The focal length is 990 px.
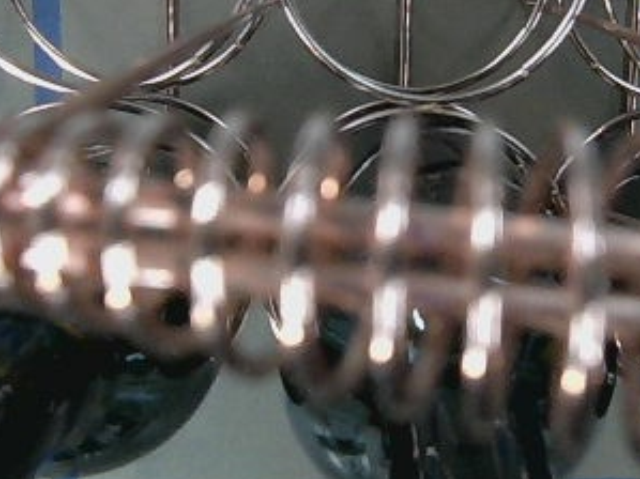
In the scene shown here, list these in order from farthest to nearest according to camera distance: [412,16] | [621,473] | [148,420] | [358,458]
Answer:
[621,473], [412,16], [148,420], [358,458]

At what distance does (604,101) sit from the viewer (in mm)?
365

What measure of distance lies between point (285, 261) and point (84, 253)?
0.037 meters

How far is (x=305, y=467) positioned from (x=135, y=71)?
0.547ft

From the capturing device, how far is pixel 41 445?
0.161 m

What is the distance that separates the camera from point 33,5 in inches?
14.57

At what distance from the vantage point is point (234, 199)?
5.77 inches

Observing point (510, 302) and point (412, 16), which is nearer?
point (510, 302)

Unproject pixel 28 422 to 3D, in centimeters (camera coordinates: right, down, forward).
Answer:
(-4.4, 2.8, 15.7)

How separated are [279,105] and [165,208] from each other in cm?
22.5

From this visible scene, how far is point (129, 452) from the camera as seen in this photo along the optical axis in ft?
0.739

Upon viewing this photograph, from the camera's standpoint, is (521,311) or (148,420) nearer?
(521,311)

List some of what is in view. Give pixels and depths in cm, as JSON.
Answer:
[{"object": "coiled handle", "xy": [461, 272], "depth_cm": 14.4}]

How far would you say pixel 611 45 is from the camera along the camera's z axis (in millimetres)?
362

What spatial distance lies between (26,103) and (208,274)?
0.830 feet

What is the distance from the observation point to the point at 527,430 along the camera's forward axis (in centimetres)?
15.9

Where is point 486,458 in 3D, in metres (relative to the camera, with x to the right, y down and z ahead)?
(0.025, 0.033, 0.148)

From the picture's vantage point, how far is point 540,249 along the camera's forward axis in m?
0.146
